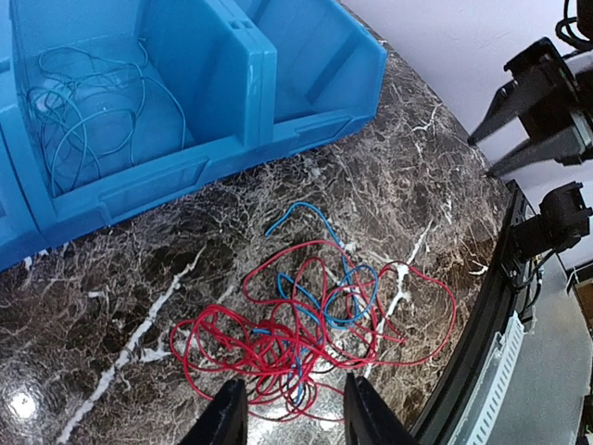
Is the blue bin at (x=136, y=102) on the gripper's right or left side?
left
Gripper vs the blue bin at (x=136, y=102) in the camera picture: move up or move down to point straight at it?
up
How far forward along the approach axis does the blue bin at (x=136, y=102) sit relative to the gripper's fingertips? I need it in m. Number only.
0.208
